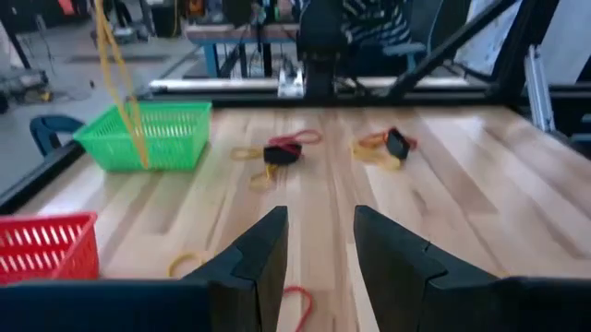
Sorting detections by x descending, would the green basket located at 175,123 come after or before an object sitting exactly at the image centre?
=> after
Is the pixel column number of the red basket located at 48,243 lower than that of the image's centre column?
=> yes
